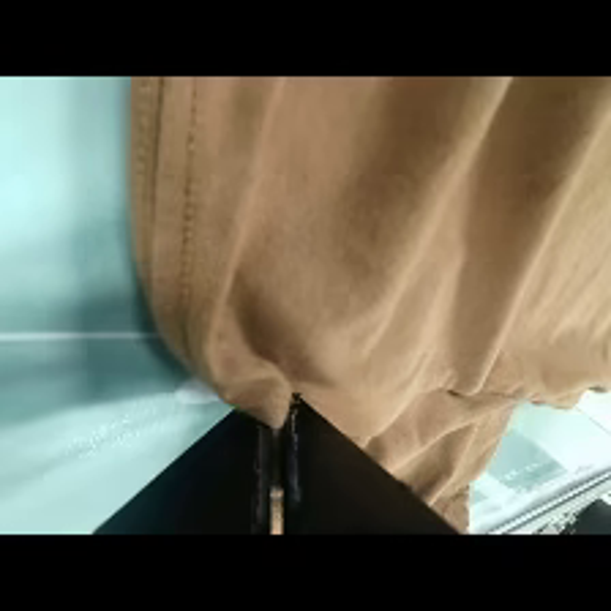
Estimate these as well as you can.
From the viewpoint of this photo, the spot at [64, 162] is 0.11 meters away.
